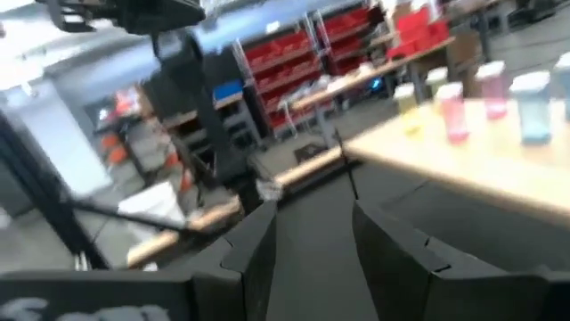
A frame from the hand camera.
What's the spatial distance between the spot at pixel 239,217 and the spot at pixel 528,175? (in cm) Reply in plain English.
Around 56.7 centimetres, point to point.
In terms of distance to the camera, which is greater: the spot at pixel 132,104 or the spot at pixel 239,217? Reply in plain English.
I think the spot at pixel 132,104.
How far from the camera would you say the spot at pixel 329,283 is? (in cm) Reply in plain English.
Around 41.5 centimetres.
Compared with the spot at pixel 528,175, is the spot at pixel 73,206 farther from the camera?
Yes
